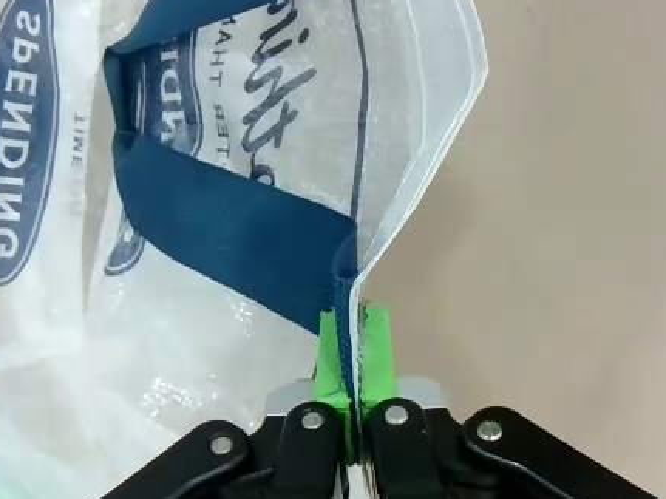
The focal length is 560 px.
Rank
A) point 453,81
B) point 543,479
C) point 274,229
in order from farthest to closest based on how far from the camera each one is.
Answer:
point 274,229, point 453,81, point 543,479

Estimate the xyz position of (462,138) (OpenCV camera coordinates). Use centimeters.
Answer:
(8.1, -7.0, 33.9)

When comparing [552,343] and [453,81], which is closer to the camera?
[453,81]

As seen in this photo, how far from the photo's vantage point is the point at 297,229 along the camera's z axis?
0.167 meters

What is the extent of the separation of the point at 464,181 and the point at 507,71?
0.250 ft

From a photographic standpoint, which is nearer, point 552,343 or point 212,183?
point 212,183

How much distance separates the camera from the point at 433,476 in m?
0.086

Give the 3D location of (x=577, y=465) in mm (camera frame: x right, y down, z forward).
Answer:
(41, 38, 85)

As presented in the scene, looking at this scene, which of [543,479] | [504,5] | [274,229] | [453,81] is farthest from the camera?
[504,5]

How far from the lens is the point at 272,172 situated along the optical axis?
0.582 ft

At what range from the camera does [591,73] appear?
32.5 cm

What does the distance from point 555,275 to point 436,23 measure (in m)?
0.268

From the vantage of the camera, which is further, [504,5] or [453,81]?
[504,5]

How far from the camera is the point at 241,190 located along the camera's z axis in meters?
0.181

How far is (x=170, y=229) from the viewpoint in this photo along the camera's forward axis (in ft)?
0.661

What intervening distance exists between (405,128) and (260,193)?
57 mm

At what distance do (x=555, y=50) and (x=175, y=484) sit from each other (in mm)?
336

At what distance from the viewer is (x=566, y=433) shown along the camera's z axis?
1.214 feet

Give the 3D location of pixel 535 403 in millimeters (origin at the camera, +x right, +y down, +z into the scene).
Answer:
(141, 111, 367)

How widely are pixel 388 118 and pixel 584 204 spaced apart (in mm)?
247

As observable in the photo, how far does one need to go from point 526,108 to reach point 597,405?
218 mm

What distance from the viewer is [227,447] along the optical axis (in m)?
0.099

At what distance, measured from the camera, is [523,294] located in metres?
0.354
